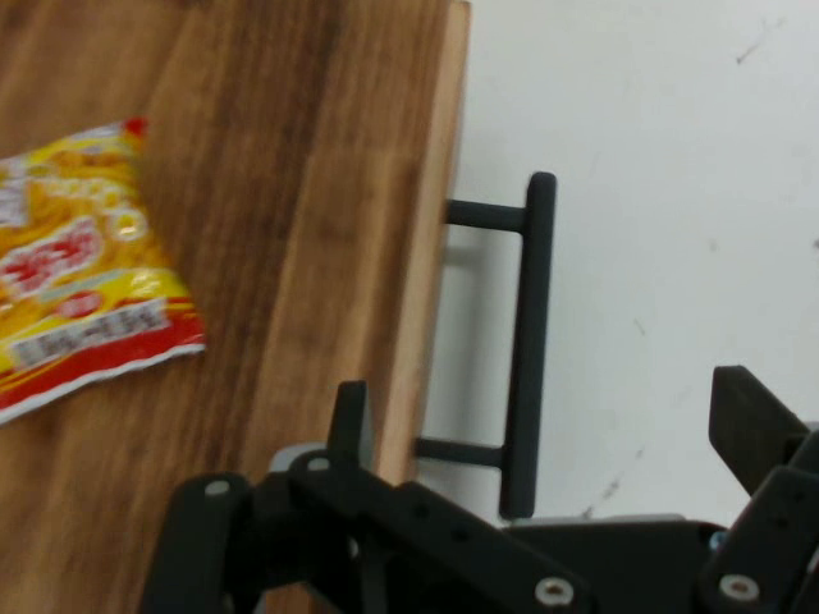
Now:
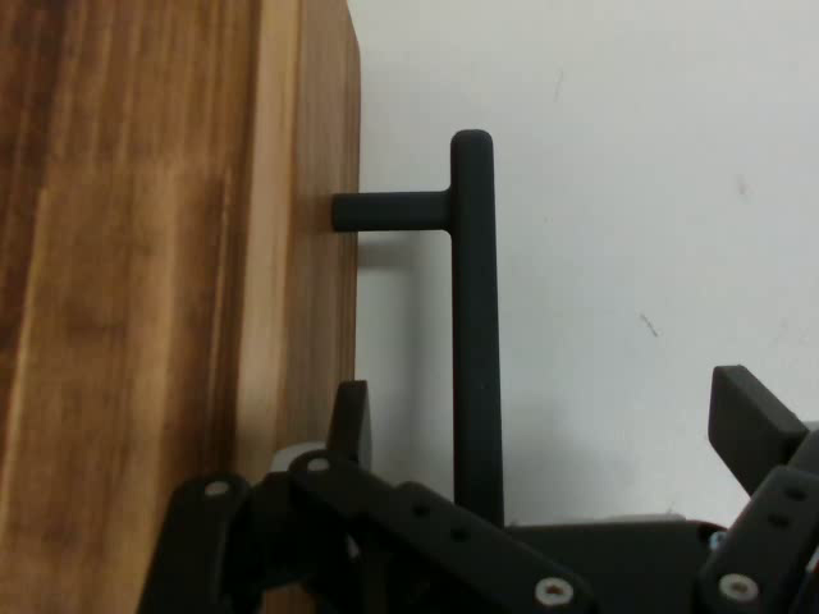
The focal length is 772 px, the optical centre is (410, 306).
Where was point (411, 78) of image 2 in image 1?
[497, 146]
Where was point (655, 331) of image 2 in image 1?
[646, 330]
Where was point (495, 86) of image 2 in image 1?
[554, 159]
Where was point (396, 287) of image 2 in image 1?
[473, 279]
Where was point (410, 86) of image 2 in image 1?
[496, 151]
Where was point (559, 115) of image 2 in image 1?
[596, 184]
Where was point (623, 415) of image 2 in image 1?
[619, 380]
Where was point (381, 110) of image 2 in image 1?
[475, 163]
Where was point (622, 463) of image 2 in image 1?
[615, 410]
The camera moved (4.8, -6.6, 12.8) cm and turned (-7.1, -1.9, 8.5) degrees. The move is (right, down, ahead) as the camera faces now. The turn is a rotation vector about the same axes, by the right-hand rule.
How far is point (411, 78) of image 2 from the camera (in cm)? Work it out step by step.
Same point in image 1: (497, 146)
Lens distortion: small
Corrected for the turn = (497, 146) rotated by (7.1, 1.9, -8.5) degrees = (494, 29)
Parallax in x = 494 − 411 = 83 px
Pixels from centre = 494 − 410 = 84 px
Depth = (focal length × move right − pixels from centre × move ahead) ÷ parallax = (772 × 4.8 − 84 × 12.8) ÷ 83 = (3705.6 − 1075.2) ÷ 83 = 2630.4 ÷ 83 = 31.7 cm
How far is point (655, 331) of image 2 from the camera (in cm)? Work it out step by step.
Same point in image 1: (646, 330)
Lens distortion: small
Corrected for the turn = (646, 330) rotated by (7.1, 1.9, -8.5) degrees = (670, 196)
Parallax in y = 196 − 331 = -135 px
Pixels from centre = 196 − 306 = -110 px
Depth = (focal length × move down − pixels from centre × move ahead) ÷ parallax = (772 × (-6.6) − (-110) × 12.8) ÷ (-135) = (-5095.2 − (-1408)) ÷ (-135) = -3687.2 ÷ (-135) = 27.3 cm
